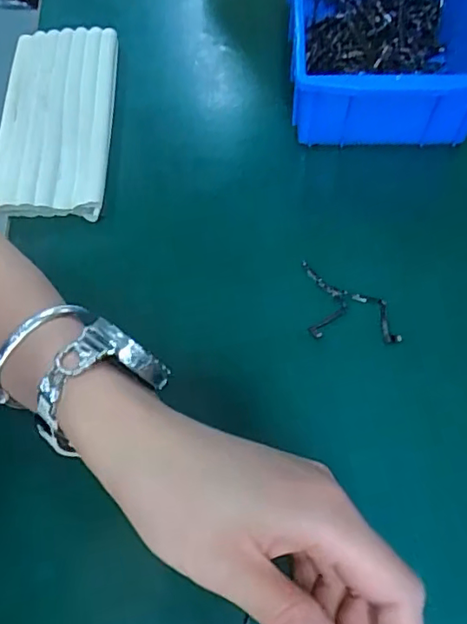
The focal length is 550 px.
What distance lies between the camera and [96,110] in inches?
16.67

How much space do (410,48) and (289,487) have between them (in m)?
0.374

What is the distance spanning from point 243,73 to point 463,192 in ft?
0.659

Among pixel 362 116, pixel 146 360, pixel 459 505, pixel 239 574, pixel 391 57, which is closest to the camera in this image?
pixel 239 574

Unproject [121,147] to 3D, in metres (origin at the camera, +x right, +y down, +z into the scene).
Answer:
(-0.085, -0.125, 0.424)

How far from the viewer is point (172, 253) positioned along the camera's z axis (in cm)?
37.5

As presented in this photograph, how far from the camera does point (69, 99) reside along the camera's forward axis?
433mm

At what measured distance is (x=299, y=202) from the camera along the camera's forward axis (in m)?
0.395

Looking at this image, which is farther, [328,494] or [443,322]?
[443,322]

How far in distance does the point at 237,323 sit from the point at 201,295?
31 mm

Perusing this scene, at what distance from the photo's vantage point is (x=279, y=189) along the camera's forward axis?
1.321ft

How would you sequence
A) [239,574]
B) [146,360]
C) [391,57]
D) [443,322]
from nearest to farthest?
[239,574] < [146,360] < [443,322] < [391,57]

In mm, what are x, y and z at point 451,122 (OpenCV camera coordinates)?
(151, -130, 388)

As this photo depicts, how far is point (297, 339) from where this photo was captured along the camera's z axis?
1.114ft

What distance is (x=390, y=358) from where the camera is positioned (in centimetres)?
33.4

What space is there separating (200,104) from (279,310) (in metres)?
0.197

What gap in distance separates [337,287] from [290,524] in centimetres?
18.6

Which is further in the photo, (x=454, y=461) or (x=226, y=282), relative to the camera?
(x=226, y=282)

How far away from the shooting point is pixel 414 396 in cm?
32.5

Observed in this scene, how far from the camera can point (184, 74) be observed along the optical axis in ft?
1.491

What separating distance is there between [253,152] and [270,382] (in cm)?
18.8

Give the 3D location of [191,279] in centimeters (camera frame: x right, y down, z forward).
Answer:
(-2.8, -2.1, 36.2)

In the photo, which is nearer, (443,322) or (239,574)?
(239,574)
